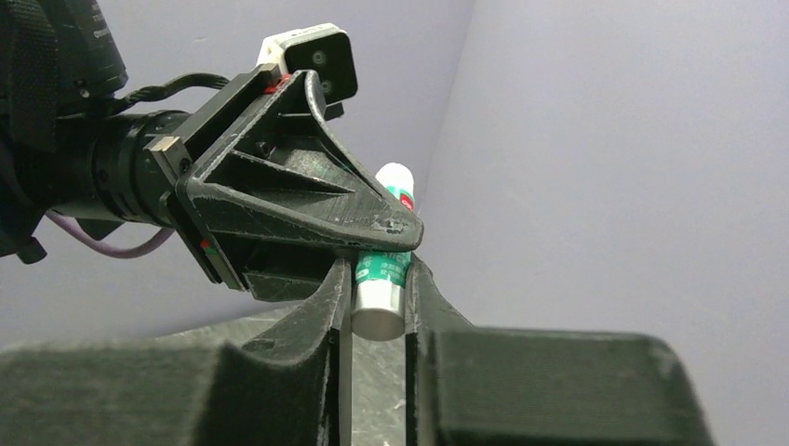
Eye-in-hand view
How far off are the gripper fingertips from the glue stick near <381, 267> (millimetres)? ~13 millimetres
